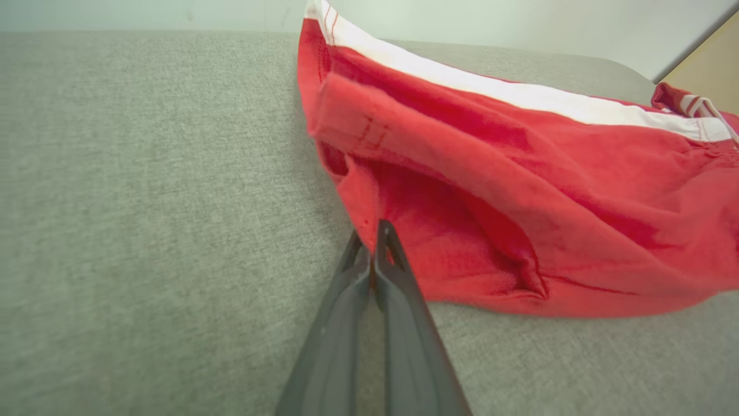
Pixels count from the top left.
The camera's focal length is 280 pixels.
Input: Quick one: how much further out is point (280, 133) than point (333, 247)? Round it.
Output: about 1 in
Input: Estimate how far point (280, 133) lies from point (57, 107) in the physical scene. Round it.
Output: about 3 in
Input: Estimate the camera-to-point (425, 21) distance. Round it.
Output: about 16 in
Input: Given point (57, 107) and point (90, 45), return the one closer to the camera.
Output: point (57, 107)
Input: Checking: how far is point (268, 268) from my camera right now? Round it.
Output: about 3 in
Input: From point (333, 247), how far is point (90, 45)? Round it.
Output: about 6 in
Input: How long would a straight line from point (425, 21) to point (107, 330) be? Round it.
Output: about 18 in
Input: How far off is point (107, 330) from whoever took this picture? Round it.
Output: about 3 in
